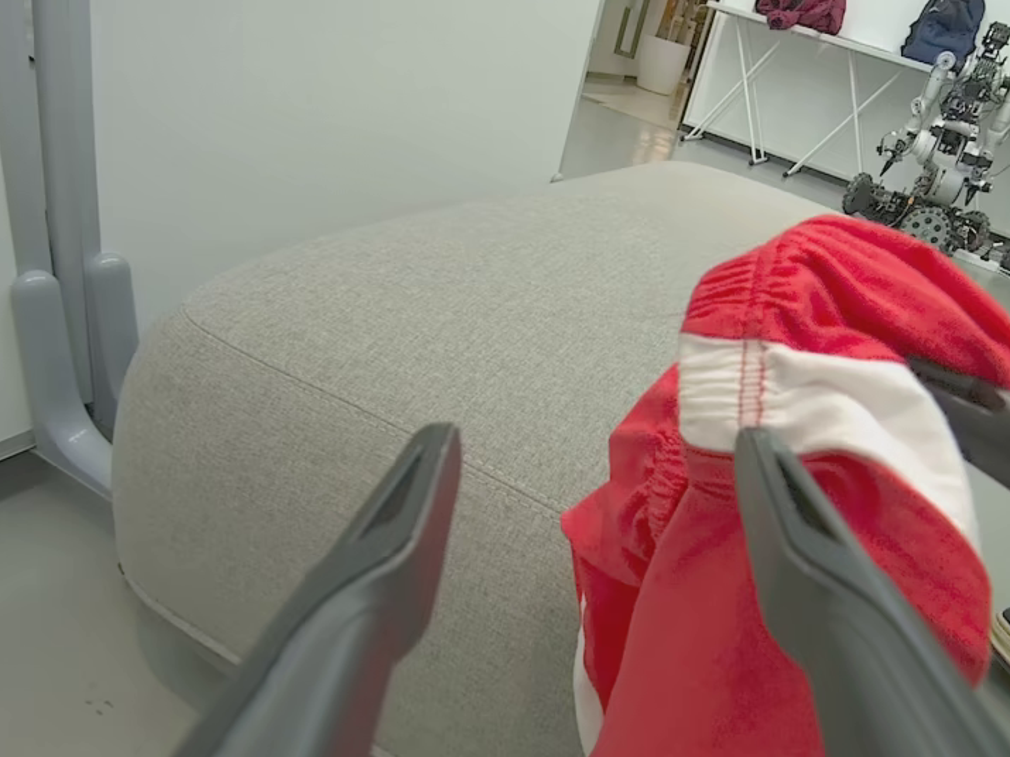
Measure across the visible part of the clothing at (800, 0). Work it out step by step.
Actual size ≈ 43.5 cm
Endpoints: (757, 0), (845, 0)
Apparent size = 845 - 757 = 88 px
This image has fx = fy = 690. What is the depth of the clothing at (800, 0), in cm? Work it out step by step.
Depth = focal length · actual size / apparent size = 690 · 43.5 / 88 = 341.1 cm
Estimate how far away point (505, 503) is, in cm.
36.8
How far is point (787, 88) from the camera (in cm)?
367.2
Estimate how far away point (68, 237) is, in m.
0.62
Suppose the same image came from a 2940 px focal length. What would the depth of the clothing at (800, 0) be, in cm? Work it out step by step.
Depth = focal length · actual size / apparent size = 2940 · 43.5 / 88 = 1453.3 cm
